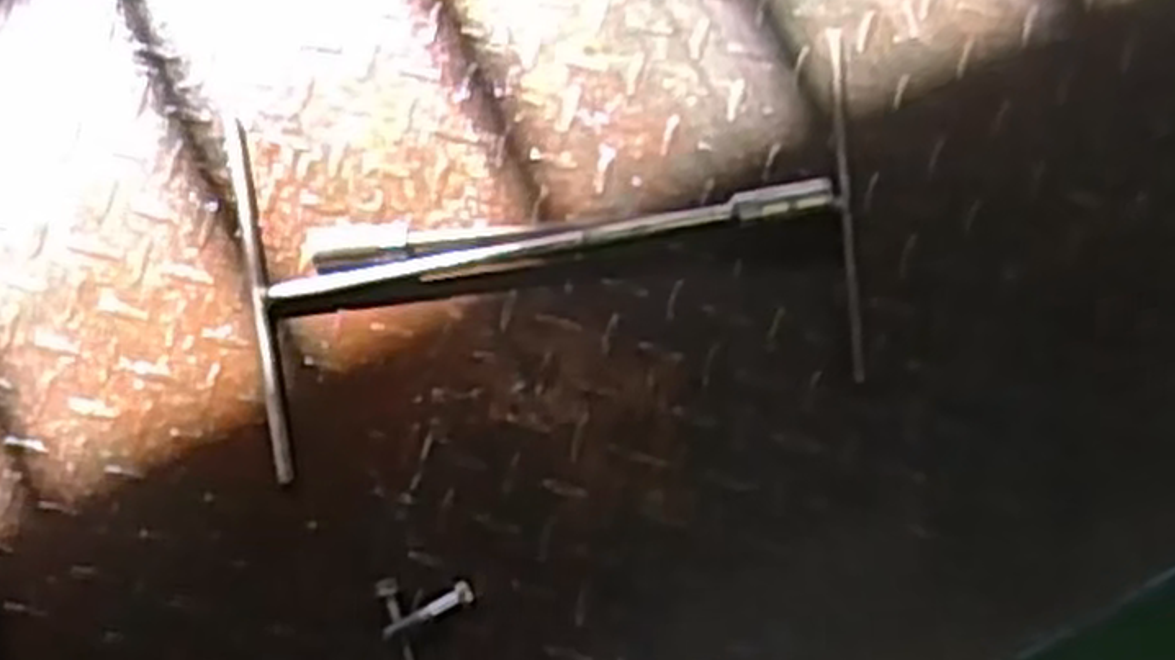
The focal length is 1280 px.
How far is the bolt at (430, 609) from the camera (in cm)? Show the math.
Edges: (382, 631), (474, 592)
Actual size: about 5.2 cm
Apparent size = sqrt((474 - 382)^2 + (631 - 592)^2) = 100 px
Distance from the camera = focal length * actual size / apparent size = 1280 * 5.2 / 100 = 66.6 cm
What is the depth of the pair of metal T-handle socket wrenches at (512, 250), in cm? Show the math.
Edges: (249, 298), (850, 214)
Actual size: about 31.3 cm
Apparent size = sqrt((850 - 249)^2 + (298 - 214)^2) = 607 px
Distance from the camera = focal length * actual size / apparent size = 1280 * 31.3 / 607 = 66.0 cm
